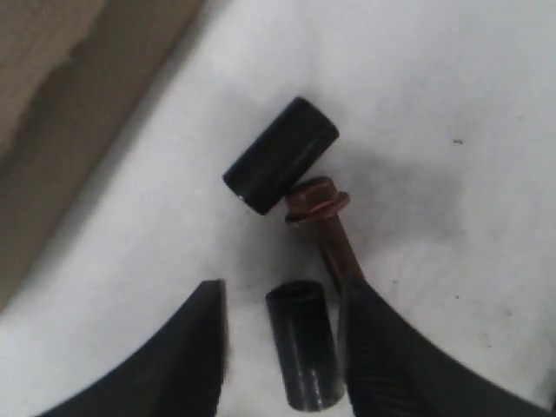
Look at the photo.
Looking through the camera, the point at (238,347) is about 14.2 cm away.
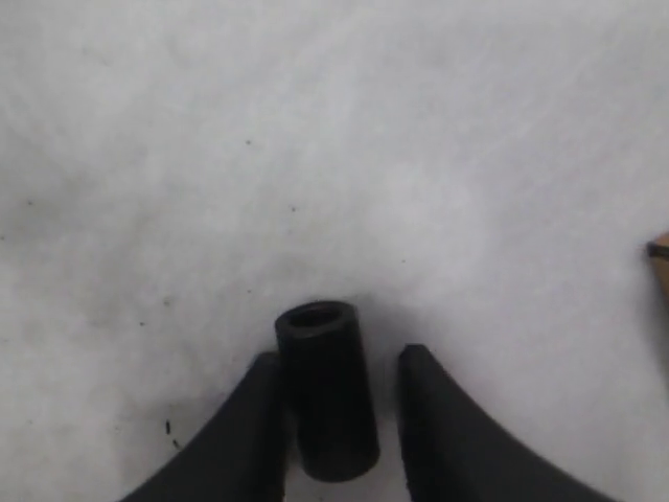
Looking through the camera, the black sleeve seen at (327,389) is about 9.9 cm away.
